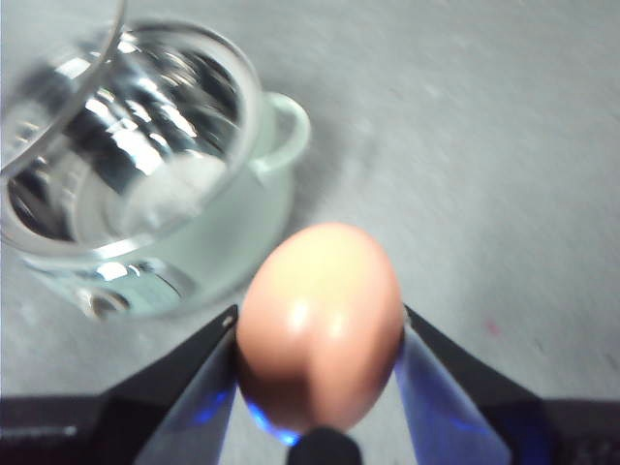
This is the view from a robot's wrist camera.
[request] Judging from the image, how far is the open pot at (146, 165) from pixel (406, 62)? Report lengths in cm. Tell me briefly.
[reply] Around 32.4 cm, point to point.
[request] What's the depth of pixel (82, 269) in this frame? Report lengths in cm. Tell me briefly.
[reply] Depth: 30.4 cm.
[request] Ranking pixel (454, 325) and the open pot at (146, 165) by distance from the camera, which comes out farther? Tell me briefly.
[reply] Farther: the open pot at (146, 165)
[request] Let me know the depth of pixel (172, 265). Report lengths in cm. Tell me briefly.
[reply] Roughly 32.4 cm.
[request] Next, the distance between pixel (172, 265) and pixel (82, 269). Report lengths in cm. Answer in a sentence.
[reply] I get 5.9 cm.
